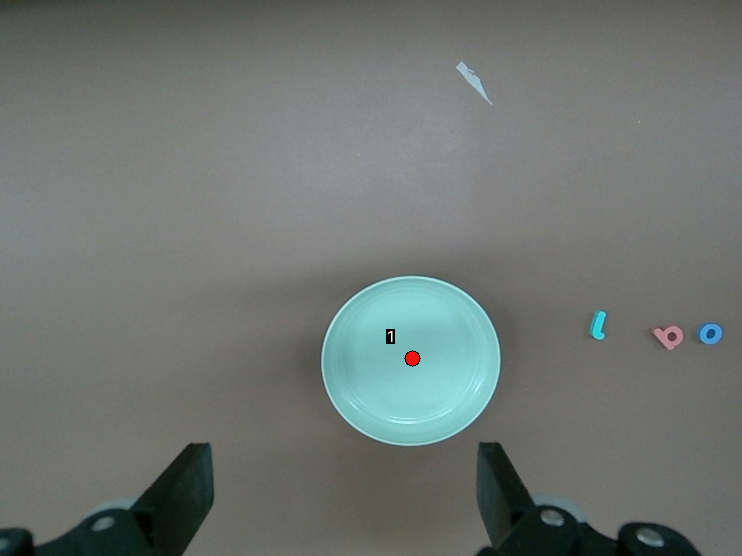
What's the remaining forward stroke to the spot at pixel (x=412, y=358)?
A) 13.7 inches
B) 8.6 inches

A

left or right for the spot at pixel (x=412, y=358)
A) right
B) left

A

